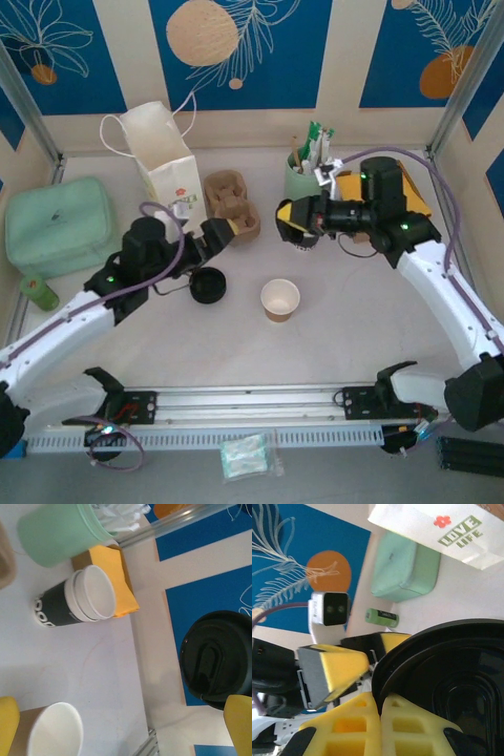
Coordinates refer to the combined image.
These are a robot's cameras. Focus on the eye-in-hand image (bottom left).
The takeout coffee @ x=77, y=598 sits 23.4 cm from the gripper's fingertips.
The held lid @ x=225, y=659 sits 11.0 cm from the gripper's fingertips.
